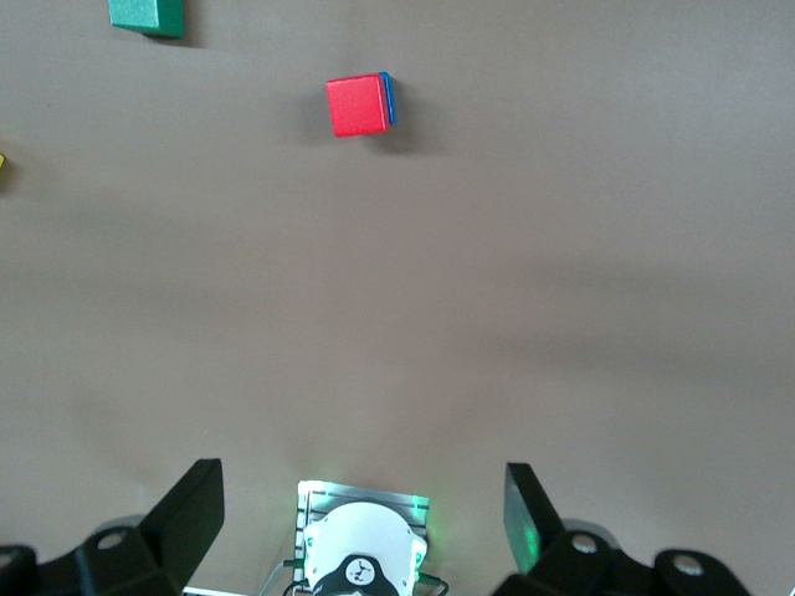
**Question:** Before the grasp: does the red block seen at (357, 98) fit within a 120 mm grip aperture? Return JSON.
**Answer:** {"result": true}

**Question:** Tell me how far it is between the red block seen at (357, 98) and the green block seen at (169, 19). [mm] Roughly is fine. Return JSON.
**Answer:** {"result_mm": 212}

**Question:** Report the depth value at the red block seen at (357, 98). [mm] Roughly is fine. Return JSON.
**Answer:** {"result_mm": 442}

